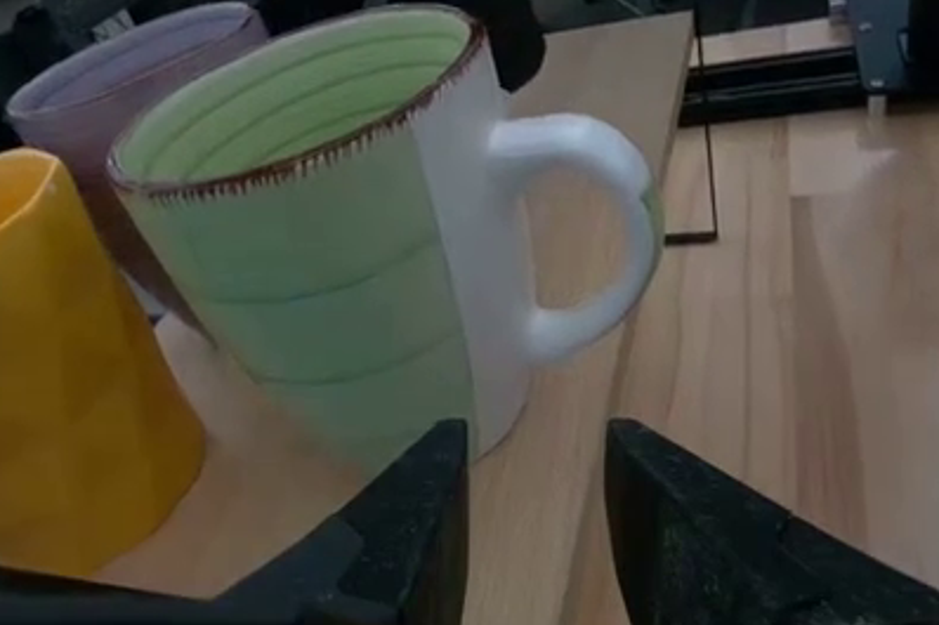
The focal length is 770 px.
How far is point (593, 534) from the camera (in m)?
0.187
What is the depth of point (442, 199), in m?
0.151
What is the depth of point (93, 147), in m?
0.218
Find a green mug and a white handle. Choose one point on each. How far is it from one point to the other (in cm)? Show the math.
Green mug: at (324, 175), depth ≈ 13.8 cm
White handle: at (560, 140), depth ≈ 15.8 cm
Gap across the image ≈ 4.6 cm
Depth gap = 15.8 − 13.8 = 2.0 cm
Total distance = √(gap across the image² + depth gap²) = √(4.6² + 2.0²) = 5.0 cm
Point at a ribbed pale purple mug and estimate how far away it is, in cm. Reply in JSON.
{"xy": [79, 104], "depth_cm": 21.6}
